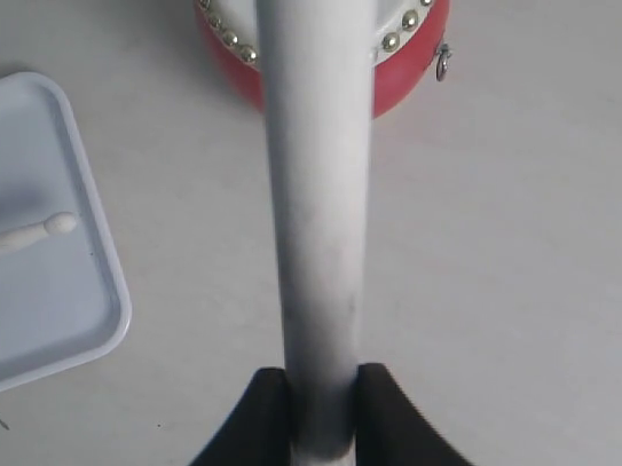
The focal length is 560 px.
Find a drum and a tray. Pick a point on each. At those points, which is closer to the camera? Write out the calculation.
Drum: at (404, 86), depth ≈ 30.8 cm
Tray: at (14, 310), depth ≈ 37.5 cm
Depths: 30.8 < 37.5
Answer: drum
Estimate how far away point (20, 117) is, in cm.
38.3
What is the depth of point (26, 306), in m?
0.375
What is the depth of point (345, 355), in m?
0.100
